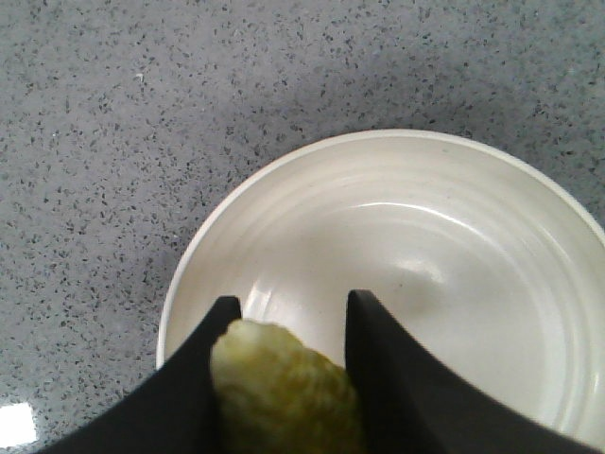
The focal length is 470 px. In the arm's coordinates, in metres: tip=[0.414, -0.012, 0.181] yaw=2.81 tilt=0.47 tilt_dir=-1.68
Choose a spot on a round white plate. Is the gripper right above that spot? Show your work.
Round white plate: at (484, 257)
Spot straight below the gripper: (292, 324)
Offset right in the picture ≈ 0.078 m
Offset up in the picture ≈ 0.015 m
Picture right, in the arm's axes = (cos(yaw), sin(yaw)) = (cos(2.81), sin(2.81)) = (-0.946, 0.326)
Picture up, in the arm's axes = (-sin(yaw), cos(yaw)) = (-0.326, -0.946)
Move = offset right × picture right + offset up × picture up = 0.078 × (-0.946, 0.326) + 0.015 × (-0.326, -0.946) = (-0.079, 0.011) m
Goal = tip + move = (0.414, -0.012) + (-0.079, 0.011) = (0.335, -0.001) m
Length of the move = √((-0.079)² + 0.011²) = 0.080 m
Lined up (within 0.02 m)? 0.080 ≥ 0.02, so no
